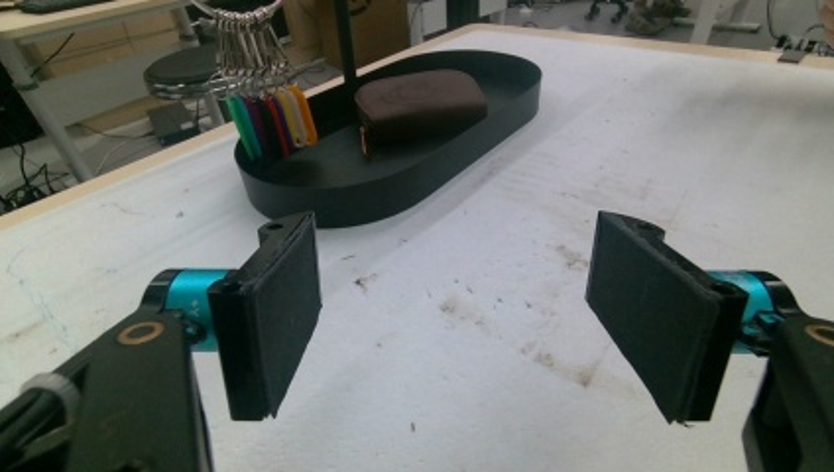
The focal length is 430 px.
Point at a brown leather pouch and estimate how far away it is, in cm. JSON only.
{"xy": [427, 103], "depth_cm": 35.1}
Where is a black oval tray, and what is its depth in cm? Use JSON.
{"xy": [357, 189], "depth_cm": 25.4}
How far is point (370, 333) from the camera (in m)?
0.200
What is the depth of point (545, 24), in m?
2.993
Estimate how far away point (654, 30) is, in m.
2.757
